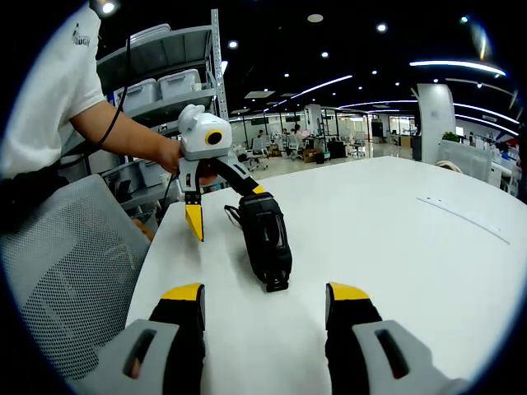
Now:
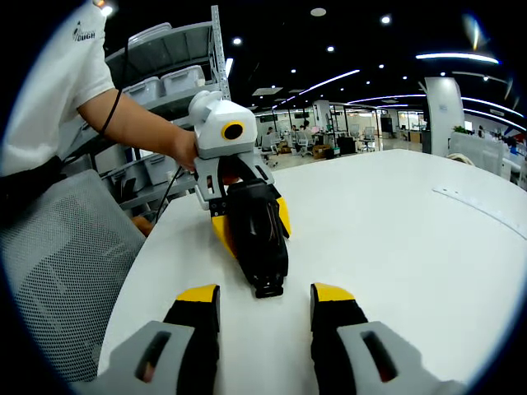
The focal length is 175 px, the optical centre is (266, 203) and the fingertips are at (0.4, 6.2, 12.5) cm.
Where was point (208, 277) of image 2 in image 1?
[217, 275]
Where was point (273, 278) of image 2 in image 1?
[280, 275]
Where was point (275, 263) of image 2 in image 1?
[282, 263]
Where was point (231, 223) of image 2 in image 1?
[245, 230]
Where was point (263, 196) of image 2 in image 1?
[271, 209]
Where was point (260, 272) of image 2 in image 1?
[267, 270]
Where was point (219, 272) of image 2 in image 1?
[228, 271]
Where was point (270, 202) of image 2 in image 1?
[278, 214]
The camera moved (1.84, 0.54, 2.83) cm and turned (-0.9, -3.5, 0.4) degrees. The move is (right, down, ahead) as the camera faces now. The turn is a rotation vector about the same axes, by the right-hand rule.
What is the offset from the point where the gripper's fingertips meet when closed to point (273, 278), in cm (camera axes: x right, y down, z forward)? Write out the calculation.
Same point in image 1: (280, 275)
Lens distortion: small
Corrected for the turn = (280, 275) rotated by (0.9, 3.5, -0.4) degrees = (291, 272)
Shift in x = 291 - 273 = 18 px
Pixels from centre = 291 - 266 = 25 px
Depth = (focal length × move right - pixels from centre × move ahead) / shift = (175 × 1.84 - 25 × 2.83) / 18 = (322 - 70.75) / 18 = 251.25 / 18 = 14.0 cm
Right of the camera ≈ 0.6 cm
Down from the camera ≈ 6.3 cm
Offset = (right, down, depth) - fingertips = (0.6, 6.3, 14.0) - (0.4, 6.2, 12.5) = (0.2, 0.1, 1.5) cm
Between the fingers? maybe
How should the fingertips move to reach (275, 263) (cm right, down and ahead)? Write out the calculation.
Same point in image 1: (282, 263)
Lens distortion: small
Corrected for the turn = (282, 263) rotated by (0.9, 3.5, -0.4) degrees = (293, 260)
Shift in x = 293 - 275 = 18 px
Pixels from centre = 293 - 266 = 27 px
Depth = (focal length × move right - pixels from centre × move ahead) / shift = (175 × 1.84 - 27 × 2.83) / 18 = (322 - 76.41) / 18 = 245.59 / 18 = 13.6 cm
Right of the camera ≈ 0.7 cm
Down from the camera ≈ 4.9 cm
Offset = (right, down, depth) - fingertips = (0.7, 4.9, 13.6) - (0.4, 6.2, 12.5) = (0.3, -1.3, 1.1) cm
Between the fingers? maybe
